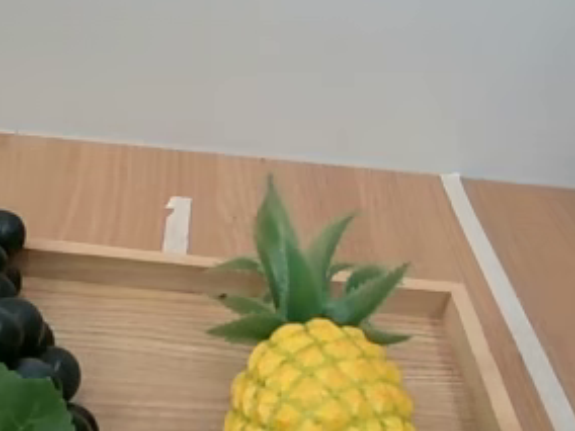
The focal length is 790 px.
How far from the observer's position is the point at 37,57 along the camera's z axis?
1.493 feet

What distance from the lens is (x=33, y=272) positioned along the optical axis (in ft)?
1.116

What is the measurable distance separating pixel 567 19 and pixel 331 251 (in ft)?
0.783

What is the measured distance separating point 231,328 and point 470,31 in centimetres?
25.9

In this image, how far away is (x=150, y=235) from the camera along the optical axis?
0.402 meters

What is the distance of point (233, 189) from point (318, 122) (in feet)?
0.235

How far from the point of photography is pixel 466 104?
488mm

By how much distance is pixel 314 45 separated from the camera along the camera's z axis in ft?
1.521

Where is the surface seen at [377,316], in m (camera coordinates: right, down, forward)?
(0.039, 0.046, 0.357)

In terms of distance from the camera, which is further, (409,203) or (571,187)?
(571,187)

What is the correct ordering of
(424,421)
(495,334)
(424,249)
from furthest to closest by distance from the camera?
(424,249) → (495,334) → (424,421)

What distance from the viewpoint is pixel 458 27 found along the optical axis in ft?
1.519

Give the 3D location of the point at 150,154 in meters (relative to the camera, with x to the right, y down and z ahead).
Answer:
(-0.085, -0.037, 0.480)

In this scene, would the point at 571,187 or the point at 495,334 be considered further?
the point at 571,187

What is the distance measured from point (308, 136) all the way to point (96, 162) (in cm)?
13.1

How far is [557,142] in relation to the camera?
0.506 meters

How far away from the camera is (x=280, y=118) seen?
48.6 cm

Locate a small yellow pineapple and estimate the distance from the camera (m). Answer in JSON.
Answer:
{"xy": [320, 419], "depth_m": 0.221}
